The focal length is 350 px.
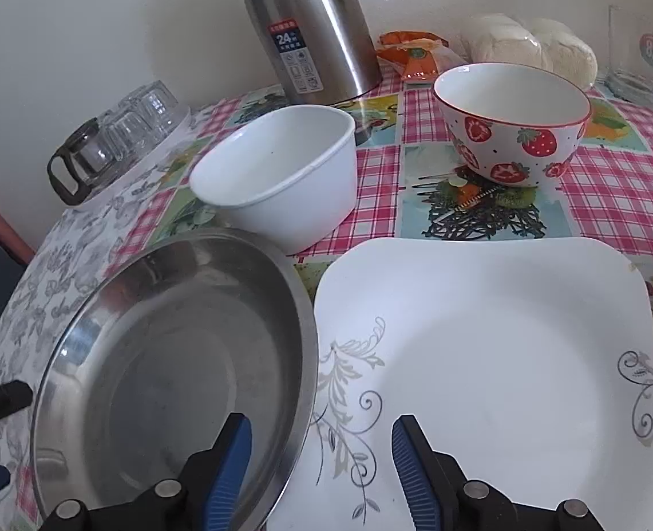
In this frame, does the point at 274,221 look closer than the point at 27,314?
Yes

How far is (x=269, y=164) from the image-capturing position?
0.933 feet

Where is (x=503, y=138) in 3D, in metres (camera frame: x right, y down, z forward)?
(0.104, -0.080, 0.183)

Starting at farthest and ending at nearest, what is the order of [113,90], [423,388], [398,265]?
[113,90]
[398,265]
[423,388]

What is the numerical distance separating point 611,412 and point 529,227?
124 millimetres

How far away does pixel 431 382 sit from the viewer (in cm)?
15.0

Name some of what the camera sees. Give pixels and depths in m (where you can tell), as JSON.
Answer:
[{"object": "plain white bowl", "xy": [284, 177]}, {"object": "table", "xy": [615, 166]}, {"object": "strawberry-patterned bowl", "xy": [511, 119]}, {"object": "square white plate", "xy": [501, 383], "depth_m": 0.138}]

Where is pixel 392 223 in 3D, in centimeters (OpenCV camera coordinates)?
(4.4, -2.9, 23.3)

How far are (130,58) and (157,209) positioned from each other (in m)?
0.429

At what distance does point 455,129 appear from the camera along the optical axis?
8.30 inches

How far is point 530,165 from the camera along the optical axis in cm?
19.2

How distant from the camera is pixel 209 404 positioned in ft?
0.601

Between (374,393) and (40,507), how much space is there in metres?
0.230

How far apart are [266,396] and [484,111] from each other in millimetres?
272

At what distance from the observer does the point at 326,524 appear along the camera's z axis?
0.108m

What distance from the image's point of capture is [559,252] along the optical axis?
148mm

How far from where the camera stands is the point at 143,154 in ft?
1.609

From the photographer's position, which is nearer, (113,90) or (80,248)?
(80,248)
